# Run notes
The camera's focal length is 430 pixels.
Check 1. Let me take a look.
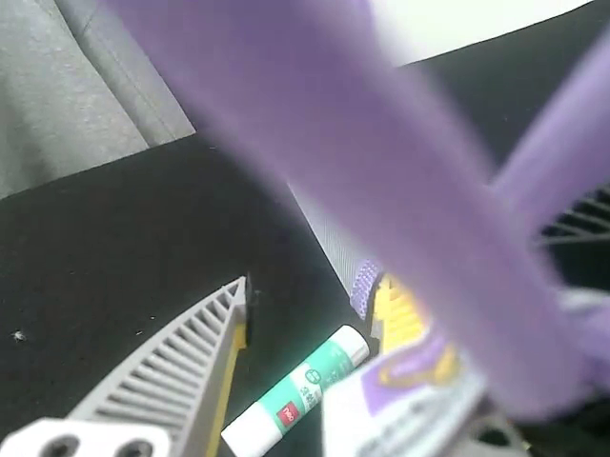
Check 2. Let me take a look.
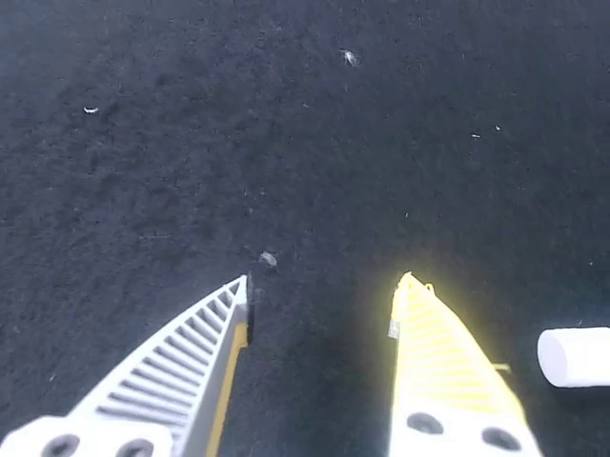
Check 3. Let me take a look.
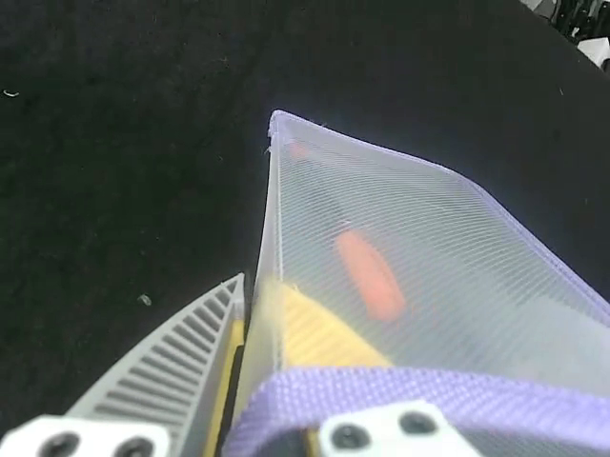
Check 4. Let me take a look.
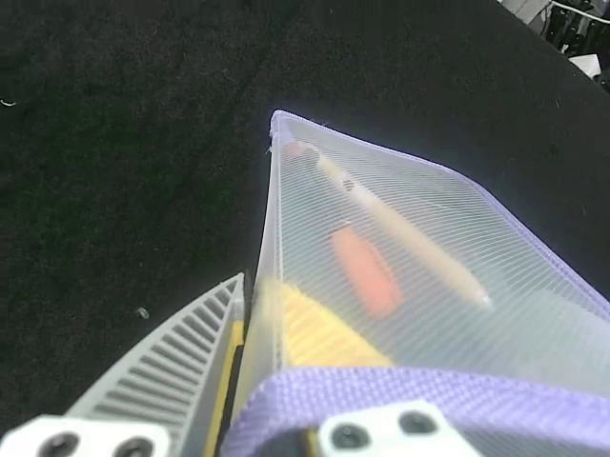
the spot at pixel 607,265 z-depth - 304mm
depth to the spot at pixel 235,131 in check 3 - 243mm
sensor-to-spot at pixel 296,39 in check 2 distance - 246mm
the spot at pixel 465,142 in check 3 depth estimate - 277mm
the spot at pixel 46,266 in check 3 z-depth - 215mm
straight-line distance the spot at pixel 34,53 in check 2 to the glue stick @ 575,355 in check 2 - 295mm
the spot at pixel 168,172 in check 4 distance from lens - 232mm
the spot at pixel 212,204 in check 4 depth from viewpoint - 236mm
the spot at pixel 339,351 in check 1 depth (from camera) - 224mm
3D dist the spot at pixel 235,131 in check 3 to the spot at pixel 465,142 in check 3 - 146mm
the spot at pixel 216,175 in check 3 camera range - 239mm
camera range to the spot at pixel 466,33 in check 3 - 282mm
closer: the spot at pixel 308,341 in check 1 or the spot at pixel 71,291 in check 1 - the spot at pixel 308,341 in check 1
